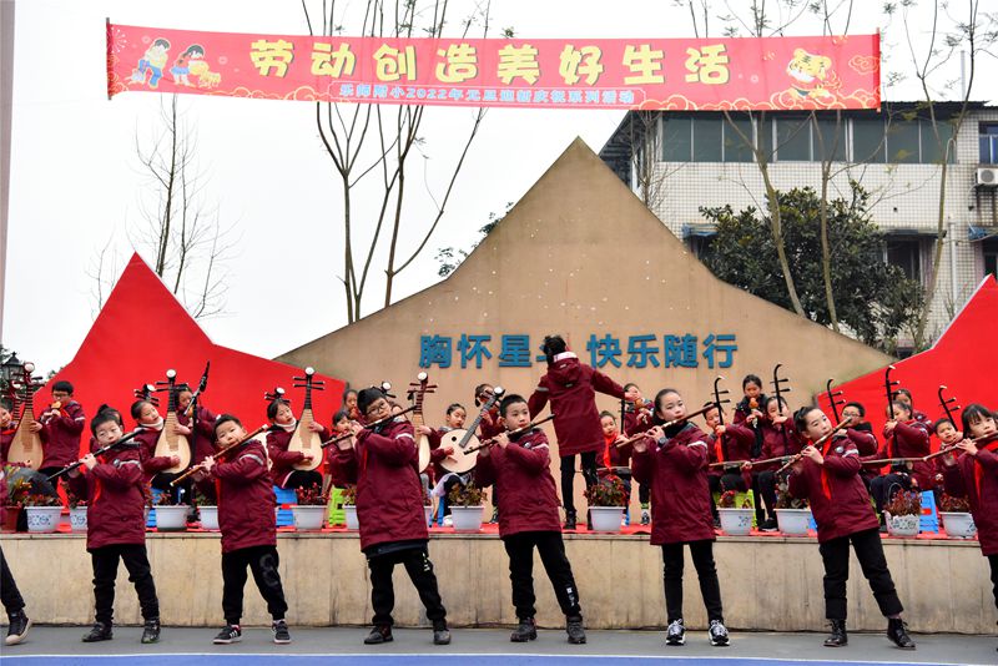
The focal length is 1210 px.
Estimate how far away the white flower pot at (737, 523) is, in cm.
1009.4
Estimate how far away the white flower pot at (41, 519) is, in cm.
1073.4
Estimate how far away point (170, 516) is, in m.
10.555
